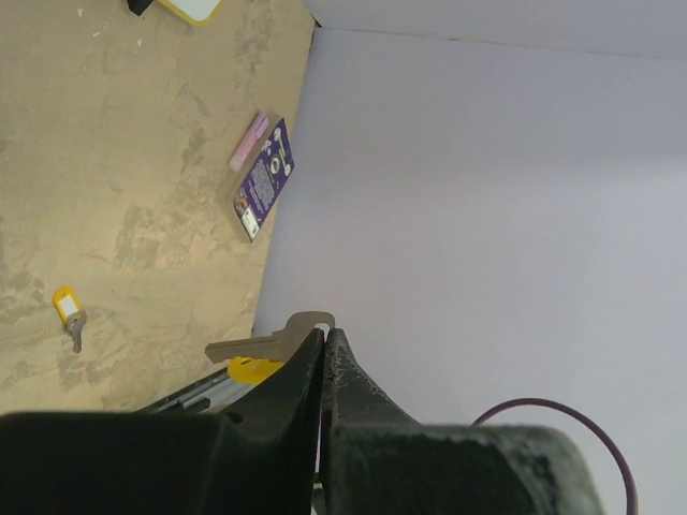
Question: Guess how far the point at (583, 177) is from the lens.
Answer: 75.7 centimetres

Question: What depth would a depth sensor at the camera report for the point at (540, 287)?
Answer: 78.2 centimetres

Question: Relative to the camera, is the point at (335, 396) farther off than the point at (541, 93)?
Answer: No

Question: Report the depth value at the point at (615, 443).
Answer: 75.7 centimetres

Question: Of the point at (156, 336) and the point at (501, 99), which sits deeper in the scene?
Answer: The point at (501, 99)

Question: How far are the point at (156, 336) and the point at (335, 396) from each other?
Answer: 59.6 centimetres

